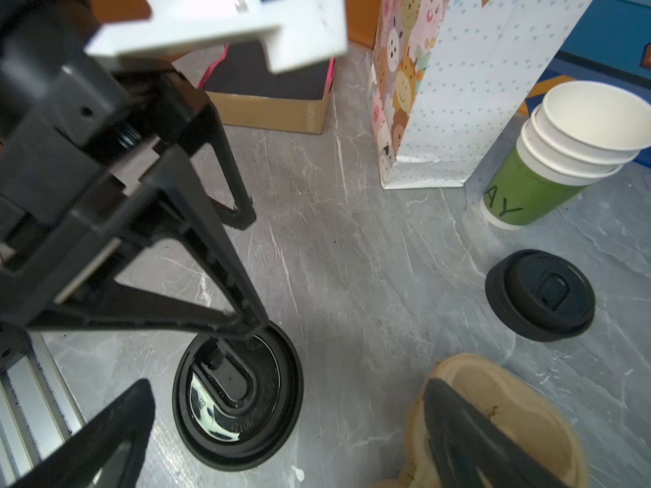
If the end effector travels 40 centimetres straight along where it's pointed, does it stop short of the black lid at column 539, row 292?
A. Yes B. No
B
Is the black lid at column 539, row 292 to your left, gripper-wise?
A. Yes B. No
B
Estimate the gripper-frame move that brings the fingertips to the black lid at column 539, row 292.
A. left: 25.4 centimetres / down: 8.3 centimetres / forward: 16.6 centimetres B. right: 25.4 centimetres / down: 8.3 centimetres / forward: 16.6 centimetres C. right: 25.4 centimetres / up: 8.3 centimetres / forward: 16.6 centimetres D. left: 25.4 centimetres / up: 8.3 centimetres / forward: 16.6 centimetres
B
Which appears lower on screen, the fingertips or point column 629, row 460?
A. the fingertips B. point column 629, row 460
B
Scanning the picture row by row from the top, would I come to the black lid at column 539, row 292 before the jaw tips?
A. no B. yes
B
